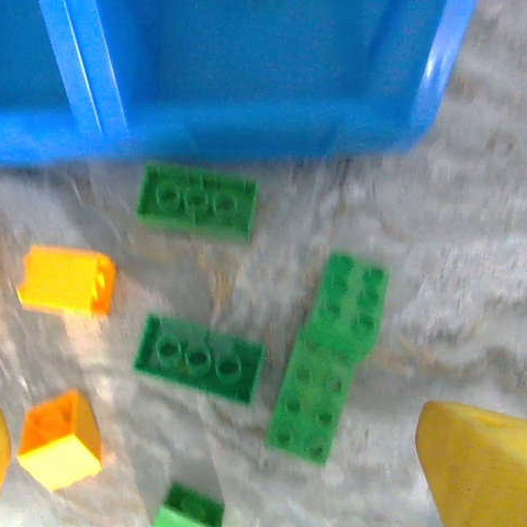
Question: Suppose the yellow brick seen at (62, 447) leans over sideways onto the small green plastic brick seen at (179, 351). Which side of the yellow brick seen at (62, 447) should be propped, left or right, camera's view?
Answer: right

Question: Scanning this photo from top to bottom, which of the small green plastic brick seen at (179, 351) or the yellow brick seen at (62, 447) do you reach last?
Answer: the yellow brick

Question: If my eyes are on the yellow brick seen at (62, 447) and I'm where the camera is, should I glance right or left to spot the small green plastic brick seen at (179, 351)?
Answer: right

